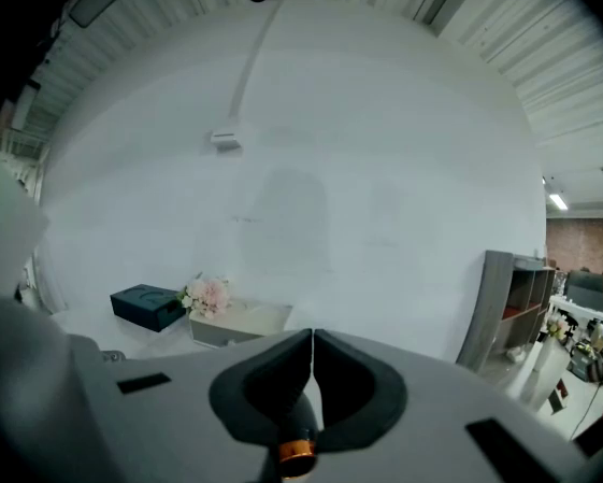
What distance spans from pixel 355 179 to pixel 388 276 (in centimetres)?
31.3

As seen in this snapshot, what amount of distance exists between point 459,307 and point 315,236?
0.647 meters

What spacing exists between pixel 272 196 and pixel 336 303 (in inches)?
14.53

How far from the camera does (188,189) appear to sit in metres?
0.465

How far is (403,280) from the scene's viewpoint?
44.9 cm

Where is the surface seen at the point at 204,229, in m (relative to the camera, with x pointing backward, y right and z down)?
(-0.468, -0.299, -0.038)

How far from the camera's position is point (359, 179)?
0.439 metres

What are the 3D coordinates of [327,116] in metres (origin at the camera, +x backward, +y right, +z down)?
(-0.433, 0.073, -0.390)

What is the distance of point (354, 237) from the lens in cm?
44.8

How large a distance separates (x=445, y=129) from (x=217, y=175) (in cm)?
83.8

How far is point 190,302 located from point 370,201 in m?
0.528

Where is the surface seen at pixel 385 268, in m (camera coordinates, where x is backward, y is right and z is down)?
(-0.450, 0.254, 0.081)

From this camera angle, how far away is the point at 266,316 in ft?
1.286

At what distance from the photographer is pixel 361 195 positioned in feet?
1.447

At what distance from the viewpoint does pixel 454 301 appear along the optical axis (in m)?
0.445

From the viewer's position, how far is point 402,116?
1.386ft

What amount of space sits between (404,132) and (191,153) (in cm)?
71.1

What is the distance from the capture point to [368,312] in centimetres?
45.9
